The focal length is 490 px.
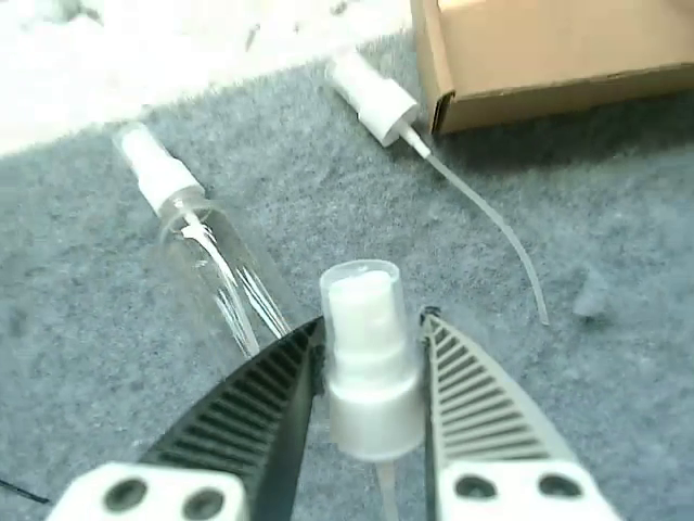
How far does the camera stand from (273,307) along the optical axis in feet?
0.742

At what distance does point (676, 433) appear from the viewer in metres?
0.206

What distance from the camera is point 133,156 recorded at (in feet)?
0.698

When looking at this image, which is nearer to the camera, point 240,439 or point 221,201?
point 240,439

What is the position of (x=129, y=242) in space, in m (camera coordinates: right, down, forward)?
(-0.104, -0.008, 0.235)

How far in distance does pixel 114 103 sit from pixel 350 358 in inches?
7.57

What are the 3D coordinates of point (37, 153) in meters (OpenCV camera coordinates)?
(-0.153, -0.052, 0.242)

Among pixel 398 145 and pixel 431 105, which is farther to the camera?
pixel 398 145

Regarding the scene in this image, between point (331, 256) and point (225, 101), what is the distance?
89 millimetres

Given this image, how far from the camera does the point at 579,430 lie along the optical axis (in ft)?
0.688

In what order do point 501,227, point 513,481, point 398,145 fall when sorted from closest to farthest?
point 513,481, point 501,227, point 398,145

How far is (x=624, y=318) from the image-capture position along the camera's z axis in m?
0.210

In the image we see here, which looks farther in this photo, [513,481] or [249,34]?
[249,34]

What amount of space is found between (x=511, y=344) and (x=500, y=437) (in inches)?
5.31

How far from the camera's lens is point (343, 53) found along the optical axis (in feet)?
0.742

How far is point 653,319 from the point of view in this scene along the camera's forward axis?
20.9 centimetres

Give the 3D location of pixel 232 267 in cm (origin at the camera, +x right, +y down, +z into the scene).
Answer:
(-5.4, 0.4, 22.9)

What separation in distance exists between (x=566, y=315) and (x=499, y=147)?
0.079m

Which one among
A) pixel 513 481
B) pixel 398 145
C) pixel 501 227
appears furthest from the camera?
pixel 398 145

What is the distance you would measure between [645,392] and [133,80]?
10.69 inches

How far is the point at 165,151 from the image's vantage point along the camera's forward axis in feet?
0.715

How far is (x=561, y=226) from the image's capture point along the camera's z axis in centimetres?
21.4

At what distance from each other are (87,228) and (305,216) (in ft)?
0.352
